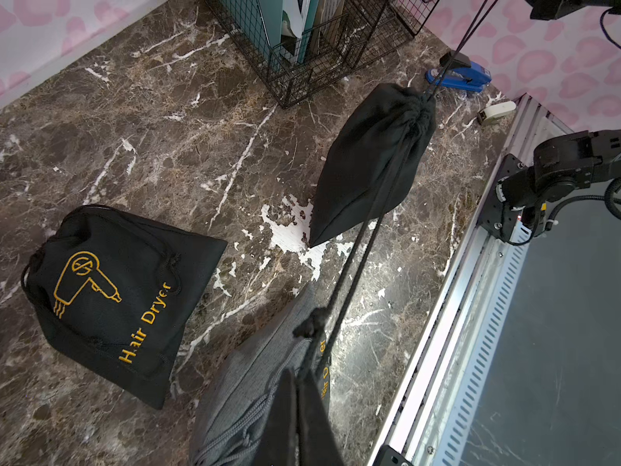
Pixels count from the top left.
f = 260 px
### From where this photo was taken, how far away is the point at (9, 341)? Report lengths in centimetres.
29.1 cm

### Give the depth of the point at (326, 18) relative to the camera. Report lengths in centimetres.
46.3 cm

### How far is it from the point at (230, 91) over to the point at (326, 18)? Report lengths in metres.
0.210 m

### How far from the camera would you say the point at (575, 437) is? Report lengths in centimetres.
47.5 cm

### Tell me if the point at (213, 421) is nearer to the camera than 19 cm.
no

